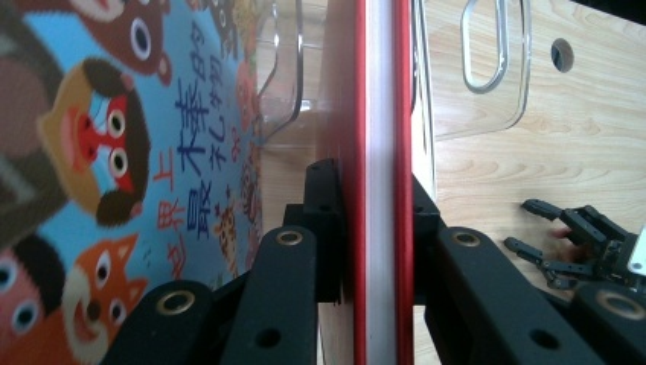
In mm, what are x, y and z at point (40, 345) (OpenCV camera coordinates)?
(-56, 33, 65)

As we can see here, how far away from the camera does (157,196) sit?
0.113m

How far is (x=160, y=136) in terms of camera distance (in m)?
0.117

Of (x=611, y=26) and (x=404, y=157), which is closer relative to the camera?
(x=404, y=157)

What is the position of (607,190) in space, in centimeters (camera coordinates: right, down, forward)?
(43.6, 1.4, 49.9)

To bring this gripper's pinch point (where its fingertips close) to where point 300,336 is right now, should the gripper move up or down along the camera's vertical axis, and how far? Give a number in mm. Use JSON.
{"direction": "down", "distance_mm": 16}

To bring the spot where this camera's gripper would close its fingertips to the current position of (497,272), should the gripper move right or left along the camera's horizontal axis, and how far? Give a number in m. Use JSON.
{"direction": "right", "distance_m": 0.023}

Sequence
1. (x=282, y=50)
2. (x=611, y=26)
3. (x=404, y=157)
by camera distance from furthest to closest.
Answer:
(x=611, y=26), (x=282, y=50), (x=404, y=157)

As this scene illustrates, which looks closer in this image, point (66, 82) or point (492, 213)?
point (66, 82)

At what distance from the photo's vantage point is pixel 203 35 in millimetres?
162

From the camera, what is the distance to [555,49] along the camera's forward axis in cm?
46.6

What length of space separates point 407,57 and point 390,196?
3.1 cm

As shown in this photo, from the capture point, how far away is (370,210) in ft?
0.236

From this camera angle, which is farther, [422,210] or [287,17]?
[287,17]

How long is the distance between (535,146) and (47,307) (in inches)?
20.36

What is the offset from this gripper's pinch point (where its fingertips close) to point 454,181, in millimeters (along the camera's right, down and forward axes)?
(147, -7, 277)

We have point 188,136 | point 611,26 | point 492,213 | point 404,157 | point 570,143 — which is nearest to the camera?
point 404,157

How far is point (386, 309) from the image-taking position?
7.2 cm

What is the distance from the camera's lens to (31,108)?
6.5 centimetres

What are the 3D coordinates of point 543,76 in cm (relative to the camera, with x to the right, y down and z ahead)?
(30.8, -14.6, 45.5)

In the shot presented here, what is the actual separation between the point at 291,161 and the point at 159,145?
20.3 cm

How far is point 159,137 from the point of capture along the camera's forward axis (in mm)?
116

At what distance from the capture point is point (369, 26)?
0.073 metres

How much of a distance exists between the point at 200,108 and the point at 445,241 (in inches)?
5.01

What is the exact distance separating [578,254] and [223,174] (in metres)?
0.465

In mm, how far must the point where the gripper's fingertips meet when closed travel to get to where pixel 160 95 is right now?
78

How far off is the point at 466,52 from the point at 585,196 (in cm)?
35.9
